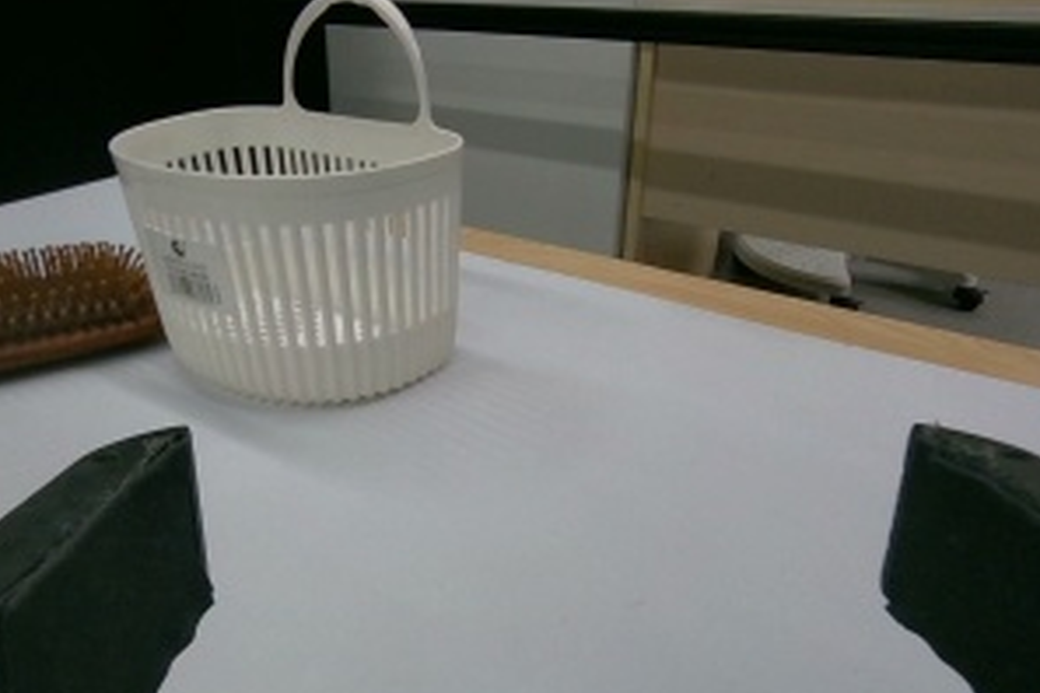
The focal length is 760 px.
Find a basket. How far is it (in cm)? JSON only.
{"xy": [299, 267], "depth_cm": 29.4}
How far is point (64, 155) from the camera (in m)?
1.43
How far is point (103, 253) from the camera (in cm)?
41.4
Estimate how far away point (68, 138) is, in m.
1.43
